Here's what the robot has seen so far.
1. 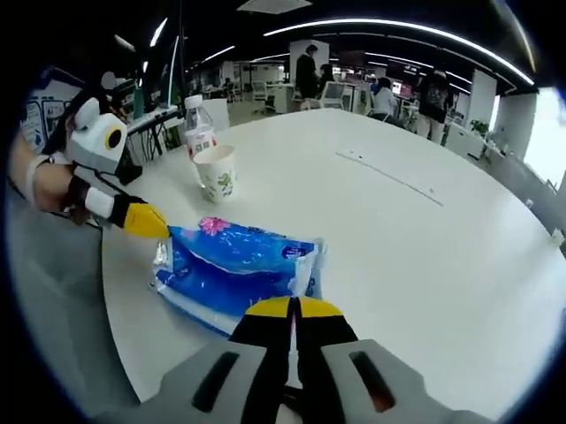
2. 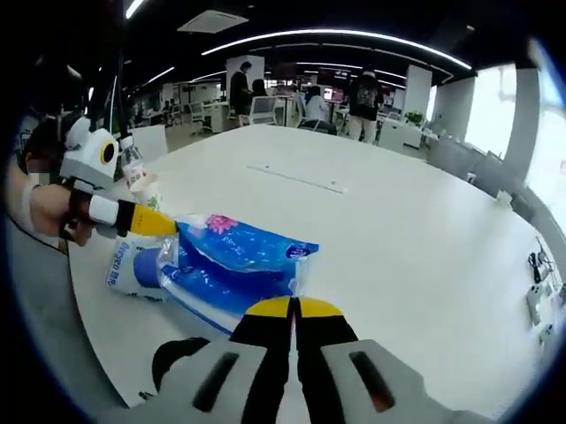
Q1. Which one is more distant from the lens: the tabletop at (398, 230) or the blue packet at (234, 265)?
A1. tabletop

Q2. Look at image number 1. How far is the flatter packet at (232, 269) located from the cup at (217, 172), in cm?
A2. 16.8

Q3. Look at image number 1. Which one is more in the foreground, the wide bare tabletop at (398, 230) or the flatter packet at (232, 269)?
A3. flatter packet

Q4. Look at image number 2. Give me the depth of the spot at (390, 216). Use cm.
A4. 36.9

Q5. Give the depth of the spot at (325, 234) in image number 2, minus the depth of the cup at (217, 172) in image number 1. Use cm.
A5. 6.1

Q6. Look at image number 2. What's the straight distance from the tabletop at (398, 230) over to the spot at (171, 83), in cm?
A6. 613.5

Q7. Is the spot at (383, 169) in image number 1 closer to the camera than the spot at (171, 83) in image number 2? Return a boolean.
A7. True

